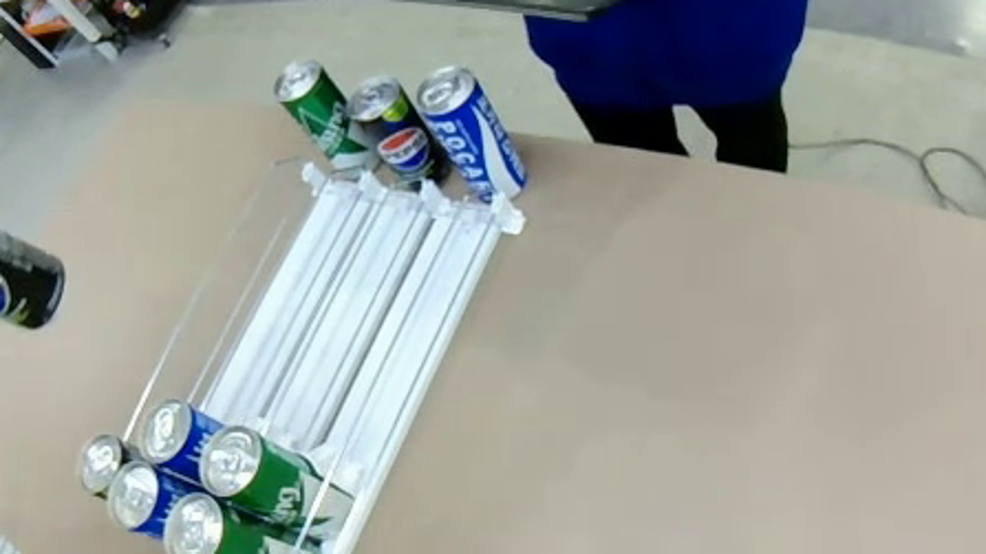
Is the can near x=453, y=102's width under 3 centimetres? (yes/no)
No

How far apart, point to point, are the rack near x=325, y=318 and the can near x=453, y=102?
Approximately 24 centimetres.

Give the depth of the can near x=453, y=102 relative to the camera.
Close to 61 centimetres.

